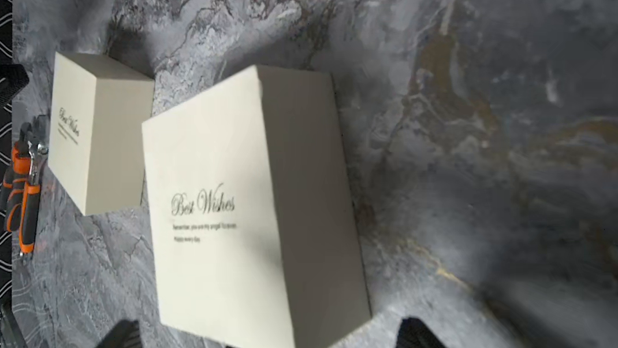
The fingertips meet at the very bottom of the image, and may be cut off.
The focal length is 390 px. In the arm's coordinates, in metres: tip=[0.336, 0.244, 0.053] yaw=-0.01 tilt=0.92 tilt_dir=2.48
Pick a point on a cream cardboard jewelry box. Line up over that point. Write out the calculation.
Cream cardboard jewelry box: pixel (251, 209)
Going straight down, the gripper lands at: (331, 314)
Offset right in the image ≈ -0.020 m
Offset up in the image ≈ 0.027 m
Image right, in the arm's axes = (cos(yaw), sin(yaw)) = (cos(-0.01), sin(-0.01)) = (1.000, -0.010)
Image up, in the arm's axes = (-sin(yaw), cos(yaw)) = (0.010, 1.000)
Move = offset right * image right + offset up * image up = -0.020 * (1.000, -0.010) + 0.027 * (0.010, 1.000) = (-0.020, 0.027) m
New position = tip + move = (0.336, 0.244) + (-0.020, 0.027) = (0.316, 0.271) m
Distance to move = sqrt((-0.020)^2 + 0.027^2) = 0.034 m
Already lined up (within 0.02 m)? 0.034 >= 0.02, so no
